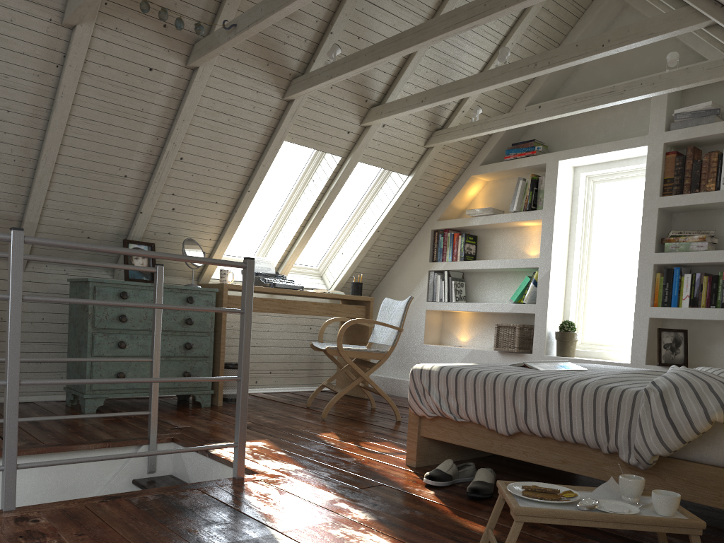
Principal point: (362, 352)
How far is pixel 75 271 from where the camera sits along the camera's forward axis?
3.95 metres

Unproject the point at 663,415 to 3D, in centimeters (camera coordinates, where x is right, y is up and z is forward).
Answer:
(86, -18, 178)

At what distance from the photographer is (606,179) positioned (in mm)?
4274

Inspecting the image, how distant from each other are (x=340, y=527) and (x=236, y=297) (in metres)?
2.59

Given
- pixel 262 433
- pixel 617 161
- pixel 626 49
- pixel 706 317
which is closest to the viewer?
pixel 626 49

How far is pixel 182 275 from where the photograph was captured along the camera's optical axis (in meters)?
4.41

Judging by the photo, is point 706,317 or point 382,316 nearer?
point 706,317

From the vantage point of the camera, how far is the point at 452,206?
497cm

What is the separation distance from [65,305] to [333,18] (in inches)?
92.6

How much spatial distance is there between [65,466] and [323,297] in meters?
2.33

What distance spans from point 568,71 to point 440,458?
3078mm

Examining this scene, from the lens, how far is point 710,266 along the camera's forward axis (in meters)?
3.66

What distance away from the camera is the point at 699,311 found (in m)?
3.53

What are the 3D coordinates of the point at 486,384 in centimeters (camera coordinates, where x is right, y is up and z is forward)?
(47, -12, 233)

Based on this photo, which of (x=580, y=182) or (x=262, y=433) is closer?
(x=262, y=433)

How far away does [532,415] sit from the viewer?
2177mm

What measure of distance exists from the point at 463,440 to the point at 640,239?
210 cm

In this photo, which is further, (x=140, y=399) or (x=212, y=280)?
(x=212, y=280)

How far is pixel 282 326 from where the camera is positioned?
5014mm

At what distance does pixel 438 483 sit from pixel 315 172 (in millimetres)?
2759

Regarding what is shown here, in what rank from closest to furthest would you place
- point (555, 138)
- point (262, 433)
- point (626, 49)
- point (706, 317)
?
1. point (626, 49)
2. point (262, 433)
3. point (706, 317)
4. point (555, 138)

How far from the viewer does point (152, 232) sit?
157 inches

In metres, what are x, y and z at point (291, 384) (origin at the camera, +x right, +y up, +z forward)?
(-0.58, -0.26, 5.12)
